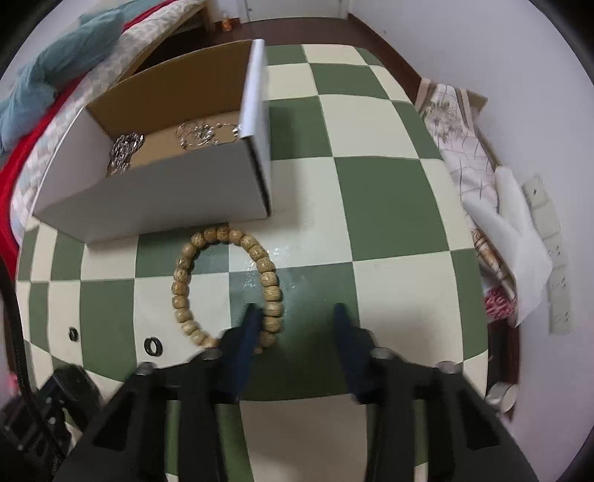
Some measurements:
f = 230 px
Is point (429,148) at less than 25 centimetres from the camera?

Yes

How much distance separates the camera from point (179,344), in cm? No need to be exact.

Around 12 centimetres.

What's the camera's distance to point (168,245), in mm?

Somewhere near 143 millimetres.

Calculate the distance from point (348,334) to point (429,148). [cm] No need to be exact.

They're about 18 centimetres apart.

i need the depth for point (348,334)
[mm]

86 millimetres, roughly.

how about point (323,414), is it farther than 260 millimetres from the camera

No

